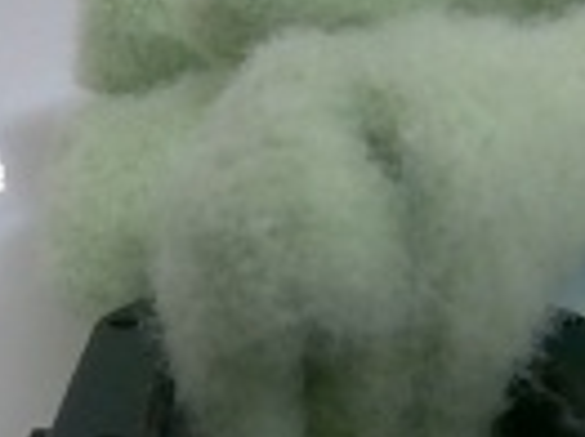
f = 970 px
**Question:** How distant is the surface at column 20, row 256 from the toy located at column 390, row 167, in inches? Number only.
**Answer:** 3.2

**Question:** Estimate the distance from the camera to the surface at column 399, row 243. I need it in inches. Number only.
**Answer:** 3.0

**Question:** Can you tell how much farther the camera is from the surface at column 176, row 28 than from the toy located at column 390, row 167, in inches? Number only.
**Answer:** 1.0

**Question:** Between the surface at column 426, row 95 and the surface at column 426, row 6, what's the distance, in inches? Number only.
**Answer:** 0.9

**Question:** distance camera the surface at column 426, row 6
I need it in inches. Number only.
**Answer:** 3.7

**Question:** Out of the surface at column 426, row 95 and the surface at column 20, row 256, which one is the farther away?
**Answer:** surface at column 20, row 256

